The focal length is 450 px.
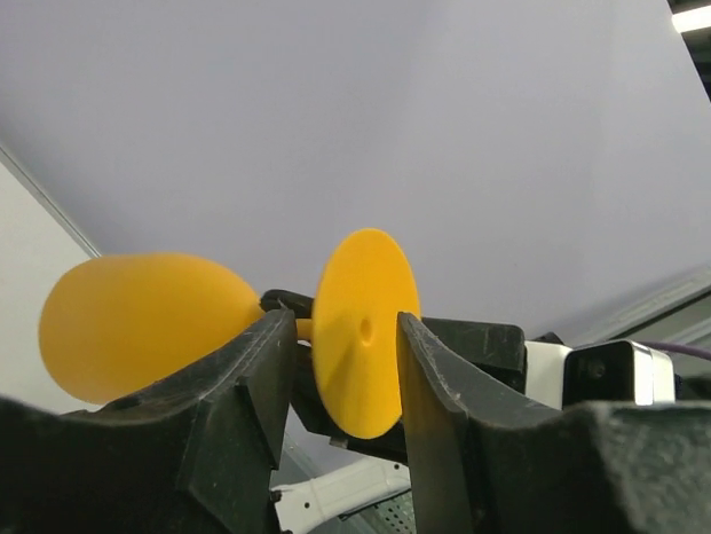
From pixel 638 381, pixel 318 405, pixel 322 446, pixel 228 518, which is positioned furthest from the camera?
pixel 322 446

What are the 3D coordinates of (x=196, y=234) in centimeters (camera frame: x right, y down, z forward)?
(-27.1, -5.6, 76.4)

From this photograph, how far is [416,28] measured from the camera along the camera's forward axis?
2.136 ft

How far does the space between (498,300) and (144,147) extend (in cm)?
66.0

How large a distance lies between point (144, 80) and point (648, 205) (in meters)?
0.844

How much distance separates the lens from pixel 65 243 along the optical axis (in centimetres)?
68.6

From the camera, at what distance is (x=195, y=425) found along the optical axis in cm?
6.3

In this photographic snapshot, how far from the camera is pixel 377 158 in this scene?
720mm

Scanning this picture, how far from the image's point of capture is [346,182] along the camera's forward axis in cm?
73.2

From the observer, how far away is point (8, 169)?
0.691 m

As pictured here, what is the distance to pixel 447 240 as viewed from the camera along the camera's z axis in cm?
77.5

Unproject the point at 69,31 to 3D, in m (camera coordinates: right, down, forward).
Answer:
(-0.426, -0.350, 0.662)

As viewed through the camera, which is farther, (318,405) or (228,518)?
(318,405)

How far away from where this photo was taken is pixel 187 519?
0.216 ft

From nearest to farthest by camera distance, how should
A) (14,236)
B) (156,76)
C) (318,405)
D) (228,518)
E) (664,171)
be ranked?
(228,518)
(318,405)
(14,236)
(156,76)
(664,171)

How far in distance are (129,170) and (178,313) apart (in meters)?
0.651

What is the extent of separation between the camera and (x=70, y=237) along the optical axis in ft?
2.293

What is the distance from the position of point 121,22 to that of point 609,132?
0.765 m

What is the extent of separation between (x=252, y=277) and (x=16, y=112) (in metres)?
0.456

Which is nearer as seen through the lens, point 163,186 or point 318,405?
point 318,405

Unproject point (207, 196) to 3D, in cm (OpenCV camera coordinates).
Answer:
(-24.3, -11.6, 73.9)

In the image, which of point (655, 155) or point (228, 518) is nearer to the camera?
point (228, 518)

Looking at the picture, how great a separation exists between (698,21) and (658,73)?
8.459ft
